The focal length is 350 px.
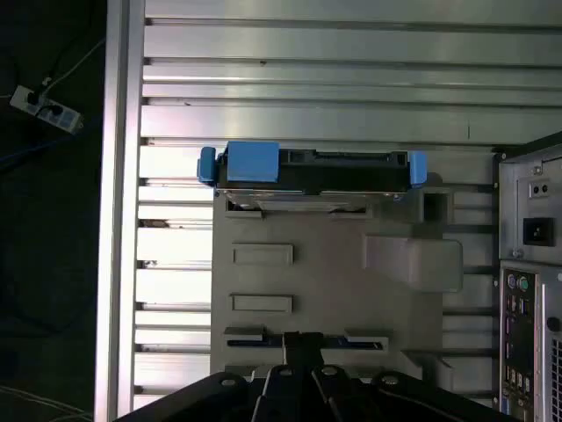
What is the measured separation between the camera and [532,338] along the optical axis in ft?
0.940

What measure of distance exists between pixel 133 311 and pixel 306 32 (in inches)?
12.61

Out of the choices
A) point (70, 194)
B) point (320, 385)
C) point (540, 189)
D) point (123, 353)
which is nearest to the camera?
point (320, 385)

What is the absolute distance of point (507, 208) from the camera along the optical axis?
1.070 feet

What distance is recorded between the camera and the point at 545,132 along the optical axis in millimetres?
338

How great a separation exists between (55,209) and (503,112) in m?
1.264

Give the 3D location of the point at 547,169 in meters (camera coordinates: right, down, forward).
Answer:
(0.226, -0.038, 0.290)

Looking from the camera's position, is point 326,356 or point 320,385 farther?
point 326,356

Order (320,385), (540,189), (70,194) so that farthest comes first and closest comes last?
(70,194) → (540,189) → (320,385)

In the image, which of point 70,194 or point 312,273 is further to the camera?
point 70,194

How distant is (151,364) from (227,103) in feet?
0.859

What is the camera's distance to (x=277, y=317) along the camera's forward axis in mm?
323

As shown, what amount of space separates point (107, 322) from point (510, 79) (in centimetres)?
45.8

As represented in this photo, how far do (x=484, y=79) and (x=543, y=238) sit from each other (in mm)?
162

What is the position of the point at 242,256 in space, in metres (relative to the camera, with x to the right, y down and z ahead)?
(-0.033, 0.038, 0.318)

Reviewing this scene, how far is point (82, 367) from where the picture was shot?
45.01 inches

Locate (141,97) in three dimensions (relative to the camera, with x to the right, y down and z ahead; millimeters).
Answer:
(-135, -116, 341)

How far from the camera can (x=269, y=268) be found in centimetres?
32.4

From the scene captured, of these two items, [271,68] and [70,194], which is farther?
[70,194]

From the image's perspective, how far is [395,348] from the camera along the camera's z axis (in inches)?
12.75

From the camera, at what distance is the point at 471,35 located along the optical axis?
340mm

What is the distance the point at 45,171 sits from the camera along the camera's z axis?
1153 millimetres

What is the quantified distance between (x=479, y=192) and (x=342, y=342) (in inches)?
7.73
